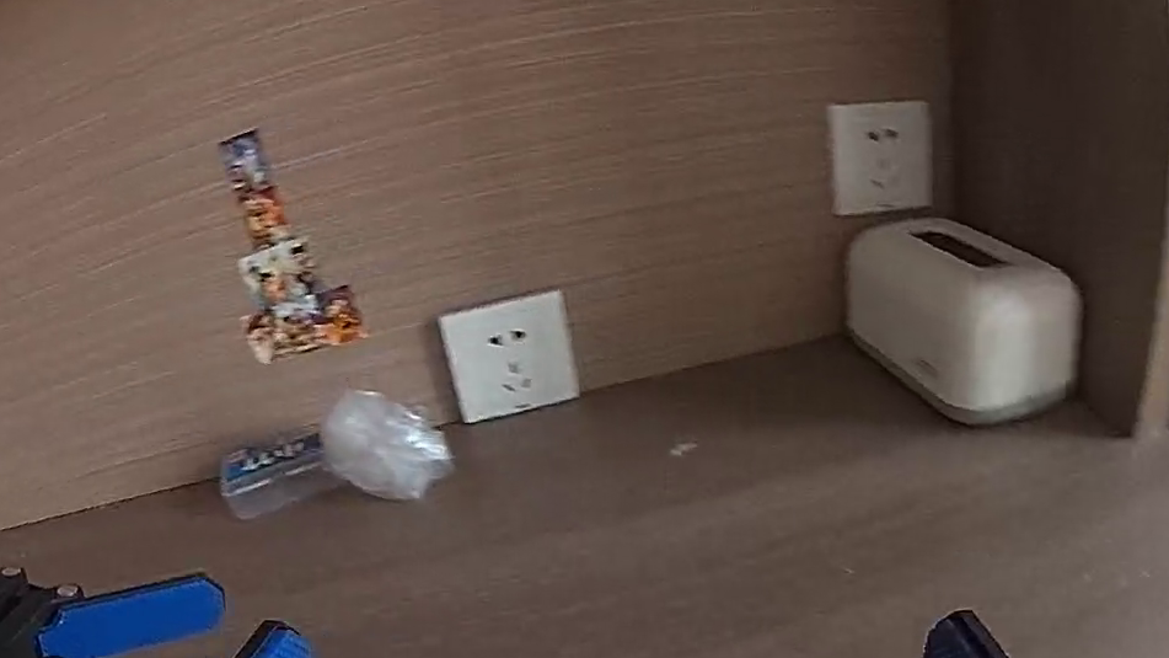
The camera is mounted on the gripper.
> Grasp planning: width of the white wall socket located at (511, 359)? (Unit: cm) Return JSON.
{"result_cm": 8.6}
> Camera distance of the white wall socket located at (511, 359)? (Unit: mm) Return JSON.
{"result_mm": 530}
